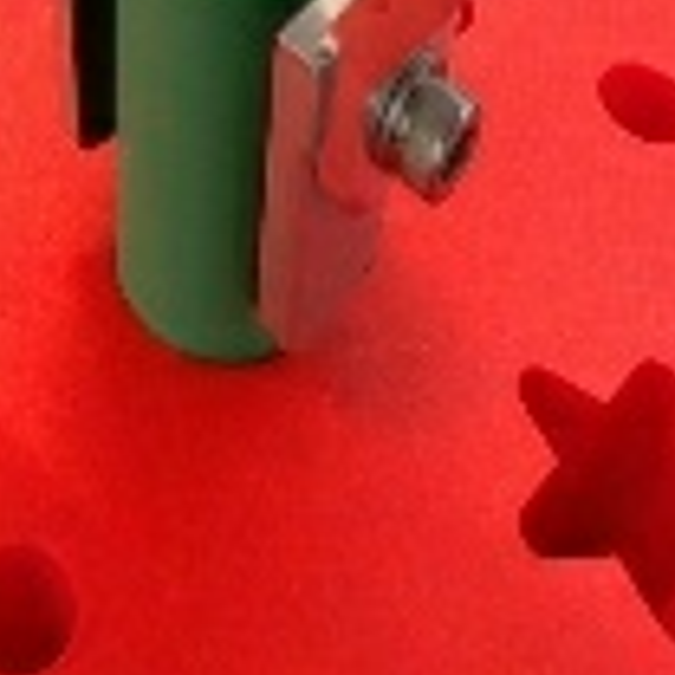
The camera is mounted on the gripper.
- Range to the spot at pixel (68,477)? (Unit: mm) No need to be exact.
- Close to 139 millimetres.
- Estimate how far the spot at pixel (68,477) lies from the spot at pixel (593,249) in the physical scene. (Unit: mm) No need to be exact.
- They're about 93 millimetres apart.
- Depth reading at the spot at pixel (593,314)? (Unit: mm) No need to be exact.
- The depth is 171 millimetres.
